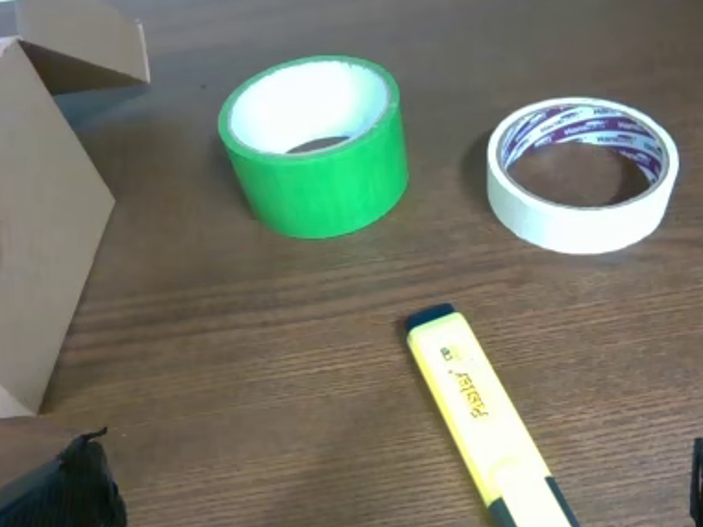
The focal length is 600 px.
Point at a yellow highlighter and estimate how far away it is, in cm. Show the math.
Position in the image: (507, 466)
Edges: (469, 467), (527, 435)
Size in the image = sqrt((527 - 469)^2 + (467 - 435)^2) = 66 px
Physical size ≈ 2.3 cm
Depth = focal length * physical size / size in the image = 600 * 2.3 / 66 = 20.9 cm
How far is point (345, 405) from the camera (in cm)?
24.1
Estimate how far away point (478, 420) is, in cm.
21.7
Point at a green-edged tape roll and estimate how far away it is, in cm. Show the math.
Position in the image: (322, 191)
Edges: (236, 168), (401, 126)
Size in the image = sqrt((401 - 236)^2 + (168 - 126)^2) = 170 px
Physical size ≈ 8.1 cm
Depth = focal length * physical size / size in the image = 600 * 8.1 / 170 = 28.6 cm
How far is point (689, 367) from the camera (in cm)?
23.8
